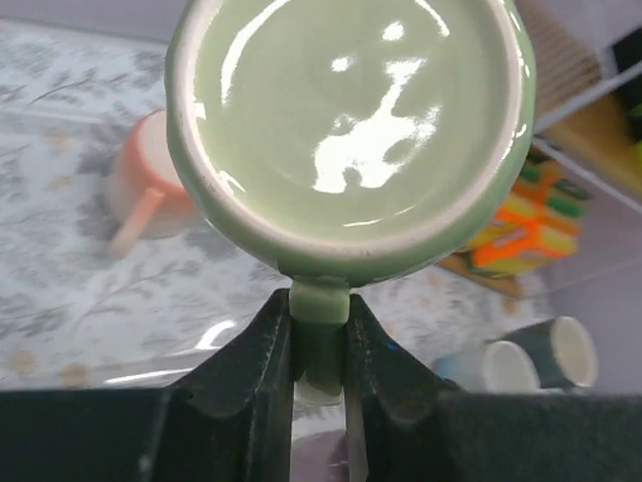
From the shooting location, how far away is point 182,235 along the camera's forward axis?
474 mm

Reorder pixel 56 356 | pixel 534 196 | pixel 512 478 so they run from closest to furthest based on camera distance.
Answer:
pixel 512 478, pixel 56 356, pixel 534 196

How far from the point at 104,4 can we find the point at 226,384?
518 mm

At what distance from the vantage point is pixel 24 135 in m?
0.422

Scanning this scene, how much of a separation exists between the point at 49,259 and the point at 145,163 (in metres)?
0.117

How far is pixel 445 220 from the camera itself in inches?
3.80

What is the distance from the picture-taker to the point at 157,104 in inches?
19.95

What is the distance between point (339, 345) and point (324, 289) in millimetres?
15

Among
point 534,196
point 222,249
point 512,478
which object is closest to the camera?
point 512,478

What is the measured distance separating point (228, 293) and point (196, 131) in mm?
393

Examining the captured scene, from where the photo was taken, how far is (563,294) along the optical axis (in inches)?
32.42

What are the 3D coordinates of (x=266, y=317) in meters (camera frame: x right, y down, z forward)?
(-0.013, 0.018, 0.117)

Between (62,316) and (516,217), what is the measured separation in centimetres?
48.8

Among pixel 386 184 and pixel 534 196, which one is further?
pixel 534 196

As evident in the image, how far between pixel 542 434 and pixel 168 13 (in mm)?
574

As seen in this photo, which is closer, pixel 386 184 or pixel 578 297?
pixel 386 184

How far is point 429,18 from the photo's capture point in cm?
10.1

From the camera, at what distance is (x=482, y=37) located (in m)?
0.100

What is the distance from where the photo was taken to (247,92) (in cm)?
10.2

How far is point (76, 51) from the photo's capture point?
0.476 meters

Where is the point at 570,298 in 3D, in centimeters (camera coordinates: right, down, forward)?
(41.5, 9.5, 81.5)

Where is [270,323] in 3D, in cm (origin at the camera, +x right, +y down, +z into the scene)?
(-1.1, 1.9, 11.2)

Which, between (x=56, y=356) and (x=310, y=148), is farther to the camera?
(x=56, y=356)
